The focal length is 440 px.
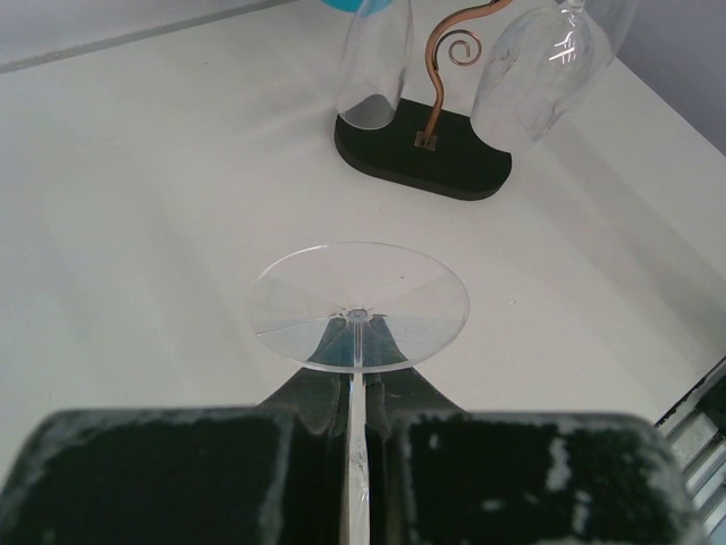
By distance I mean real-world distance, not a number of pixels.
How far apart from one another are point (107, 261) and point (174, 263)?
0.06 metres

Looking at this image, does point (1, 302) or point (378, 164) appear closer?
point (1, 302)

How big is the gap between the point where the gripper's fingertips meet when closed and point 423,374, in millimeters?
291

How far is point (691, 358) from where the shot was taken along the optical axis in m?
0.48

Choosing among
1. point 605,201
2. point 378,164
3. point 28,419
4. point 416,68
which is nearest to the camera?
point 28,419

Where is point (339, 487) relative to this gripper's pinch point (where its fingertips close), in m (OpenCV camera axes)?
(-0.001, 0.010, -0.091)

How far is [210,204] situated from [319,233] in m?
0.12

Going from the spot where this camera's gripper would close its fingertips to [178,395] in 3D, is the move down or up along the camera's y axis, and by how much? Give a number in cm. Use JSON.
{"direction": "down", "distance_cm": 8.8}

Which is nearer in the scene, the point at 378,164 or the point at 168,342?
the point at 168,342

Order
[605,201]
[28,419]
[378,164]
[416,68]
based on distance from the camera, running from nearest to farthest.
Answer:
[28,419], [378,164], [605,201], [416,68]

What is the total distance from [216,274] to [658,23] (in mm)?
759

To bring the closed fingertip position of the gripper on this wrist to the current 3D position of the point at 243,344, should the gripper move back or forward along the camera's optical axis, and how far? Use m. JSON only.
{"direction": "forward", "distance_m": 0.261}

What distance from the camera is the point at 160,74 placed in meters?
0.54

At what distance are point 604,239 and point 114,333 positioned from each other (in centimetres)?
54.3

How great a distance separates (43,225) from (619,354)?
0.60 meters

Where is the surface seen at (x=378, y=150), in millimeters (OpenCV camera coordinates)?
(14, -145, 519)

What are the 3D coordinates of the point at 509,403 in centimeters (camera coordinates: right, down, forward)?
(13.8, 12.5, 42.4)

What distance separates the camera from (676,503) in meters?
0.03

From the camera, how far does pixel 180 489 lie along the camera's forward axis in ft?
0.10

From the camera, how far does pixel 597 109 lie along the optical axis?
2.089 ft

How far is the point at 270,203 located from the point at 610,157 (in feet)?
1.51

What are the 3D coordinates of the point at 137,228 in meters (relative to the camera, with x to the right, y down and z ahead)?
(-0.232, -0.045, 0.445)

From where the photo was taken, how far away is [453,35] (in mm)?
661

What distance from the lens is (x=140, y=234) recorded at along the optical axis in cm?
44.2

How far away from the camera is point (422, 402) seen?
80mm

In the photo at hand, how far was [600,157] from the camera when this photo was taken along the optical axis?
23.34 inches

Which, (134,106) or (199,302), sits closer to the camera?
(199,302)
